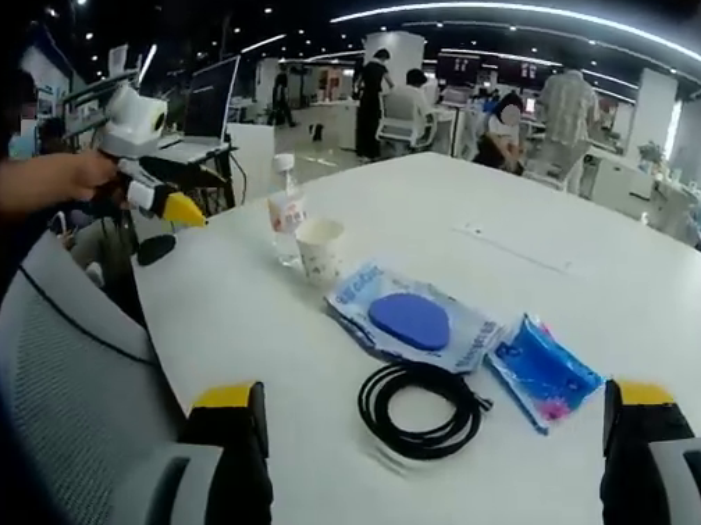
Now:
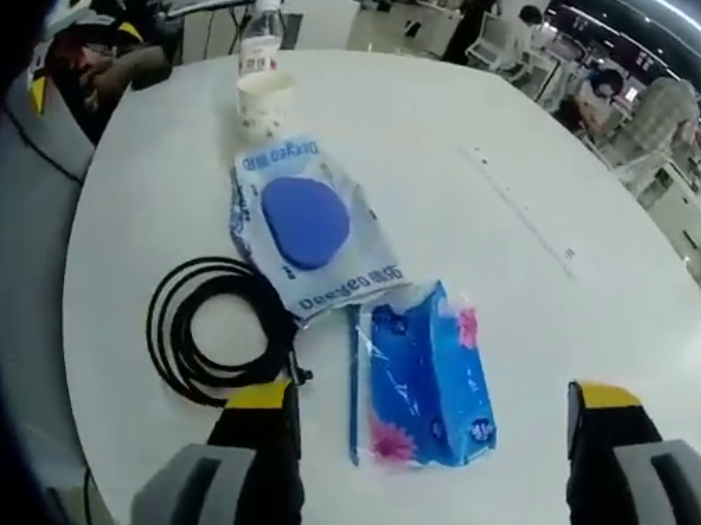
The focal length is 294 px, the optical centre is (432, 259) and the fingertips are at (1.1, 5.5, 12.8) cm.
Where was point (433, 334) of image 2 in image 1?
[540, 339]
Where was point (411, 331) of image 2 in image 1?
[523, 349]
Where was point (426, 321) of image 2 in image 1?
[530, 337]
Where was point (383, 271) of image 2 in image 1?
[485, 326]
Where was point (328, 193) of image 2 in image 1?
[415, 297]
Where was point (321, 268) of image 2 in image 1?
[450, 343]
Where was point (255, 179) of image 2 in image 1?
[356, 309]
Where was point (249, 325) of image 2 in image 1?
[432, 397]
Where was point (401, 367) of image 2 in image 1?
[531, 370]
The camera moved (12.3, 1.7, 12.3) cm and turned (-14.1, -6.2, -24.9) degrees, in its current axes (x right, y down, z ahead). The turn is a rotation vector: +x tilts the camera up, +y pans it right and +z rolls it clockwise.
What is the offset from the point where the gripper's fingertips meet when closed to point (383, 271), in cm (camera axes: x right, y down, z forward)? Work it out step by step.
Same point in image 1: (485, 326)
Lens distortion: small
With the camera's turn undone = (485, 326) rotated by (14.1, 6.2, 24.9) degrees = (498, 278)
Disparity in x = 498 - 383 = 115 px
Pixels from centre = 498 - 432 = 66 px
Depth = (focal length × move right - pixels from centre × move ahead) / disparity = (294 × 12.3 - 66 × 12.3) / 115 = (3616.2 - 811.8) / 115 = 2804.4 / 115 = 24.4 cm
Right of the camera = (x - centre x) × depth / focal length = (383 - 432) × 24.4 / 294 = -4.1 cm
Down from the camera = (y - centre y) × depth / focal length = (271 - 259) × 24.4 / 294 = 1.0 cm
From the fingertips = (right, down, depth) - fingertips = (-4.1, 1.0, 24.4) - (1.1, 5.5, 12.8) = (-5.2, -4.5, 11.6) cm
Between the fingers? no
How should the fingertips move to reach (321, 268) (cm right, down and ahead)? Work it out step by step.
Same point in image 1: (450, 343)
Lens distortion: small
With the camera's turn undone = (450, 343) rotated by (14.1, 6.2, 24.9) degrees = (459, 277)
Disparity in x = 459 - 321 = 138 px
Pixels from centre = 459 - 432 = 27 px
Depth = (focal length × move right - pixels from centre × move ahead) / disparity = (294 × 12.3 - 27 × 12.3) / 138 = (3616.2 - 332.1) / 138 = 3284.1 / 138 = 23.8 cm
Right of the camera ≈ -9.4 cm
Down from the camera ≈ 0.8 cm
From the fingertips = (right, down, depth) - fingertips = (-9.4, 0.8, 23.8) - (1.1, 5.5, 12.8) = (-10.5, -4.7, 11.0) cm
Between the fingers? no
